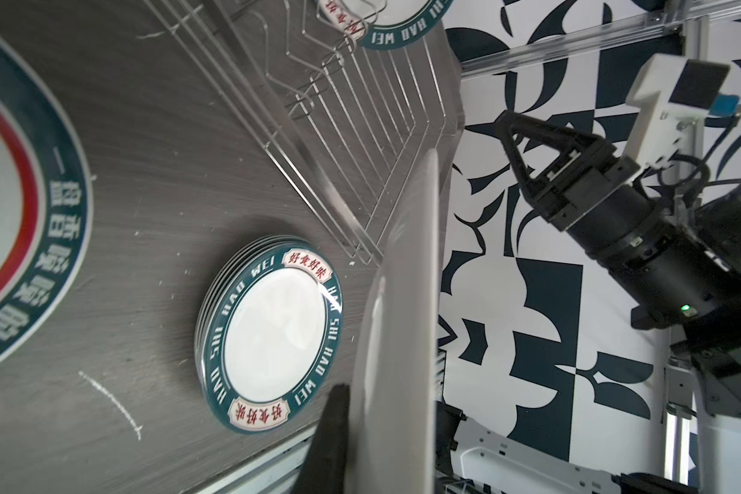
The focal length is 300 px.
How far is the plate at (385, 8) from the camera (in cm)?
35.8
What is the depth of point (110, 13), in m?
0.223
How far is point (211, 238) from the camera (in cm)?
29.3
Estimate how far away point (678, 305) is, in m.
0.232
